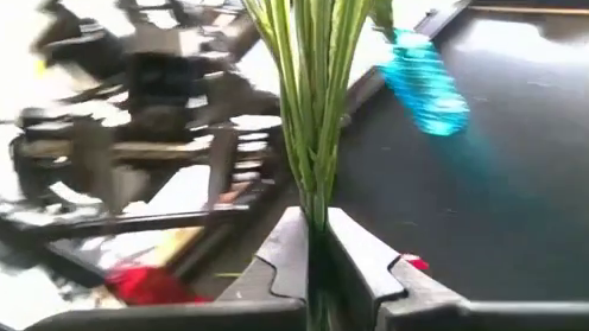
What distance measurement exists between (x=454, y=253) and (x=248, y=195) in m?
0.353

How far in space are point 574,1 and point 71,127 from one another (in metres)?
0.558

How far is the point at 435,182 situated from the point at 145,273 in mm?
391

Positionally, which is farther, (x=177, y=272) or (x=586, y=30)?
(x=177, y=272)

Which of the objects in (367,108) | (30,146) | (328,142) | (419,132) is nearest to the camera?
(328,142)

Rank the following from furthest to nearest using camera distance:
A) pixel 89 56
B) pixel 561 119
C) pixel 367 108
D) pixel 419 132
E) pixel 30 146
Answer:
pixel 367 108 > pixel 419 132 > pixel 561 119 > pixel 89 56 > pixel 30 146

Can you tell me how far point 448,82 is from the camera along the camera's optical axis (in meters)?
0.454

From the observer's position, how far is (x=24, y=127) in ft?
0.820

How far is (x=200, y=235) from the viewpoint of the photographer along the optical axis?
664 millimetres

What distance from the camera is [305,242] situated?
8.1 cm

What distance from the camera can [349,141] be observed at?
23.49 inches

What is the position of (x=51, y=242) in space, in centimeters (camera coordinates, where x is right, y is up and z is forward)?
(-34.3, -10.9, 53.6)

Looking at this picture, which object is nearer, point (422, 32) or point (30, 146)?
point (30, 146)

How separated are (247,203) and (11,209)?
1.072 ft

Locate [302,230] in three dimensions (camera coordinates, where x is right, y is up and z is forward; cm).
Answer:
(0.2, -1.5, 8.8)

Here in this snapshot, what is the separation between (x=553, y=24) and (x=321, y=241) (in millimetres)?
533

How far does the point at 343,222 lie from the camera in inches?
3.69

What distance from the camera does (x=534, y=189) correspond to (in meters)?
0.357

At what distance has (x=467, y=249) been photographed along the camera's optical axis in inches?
14.24

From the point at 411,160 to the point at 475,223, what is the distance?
129mm

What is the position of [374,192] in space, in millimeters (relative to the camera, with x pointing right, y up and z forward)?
(101, -34, 489)

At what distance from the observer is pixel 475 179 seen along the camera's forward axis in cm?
40.5

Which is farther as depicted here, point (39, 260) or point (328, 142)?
point (39, 260)
